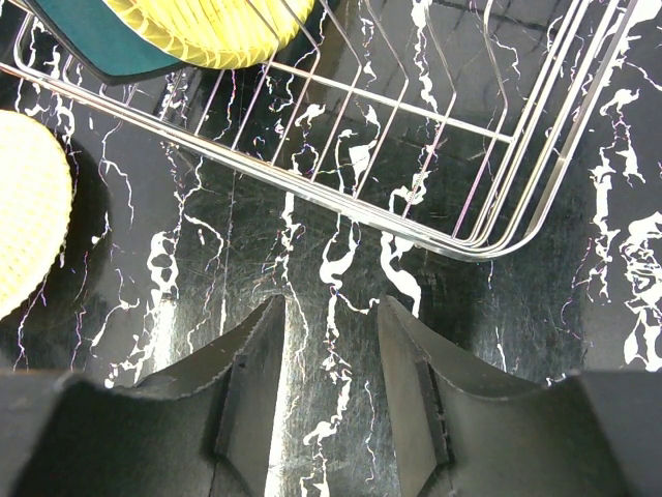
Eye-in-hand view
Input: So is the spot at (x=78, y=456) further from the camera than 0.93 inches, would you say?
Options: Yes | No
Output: Yes
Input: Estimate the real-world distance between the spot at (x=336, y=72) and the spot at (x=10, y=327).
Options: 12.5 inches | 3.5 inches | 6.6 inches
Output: 12.5 inches
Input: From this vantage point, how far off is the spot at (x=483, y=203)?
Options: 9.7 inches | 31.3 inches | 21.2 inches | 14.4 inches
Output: 9.7 inches
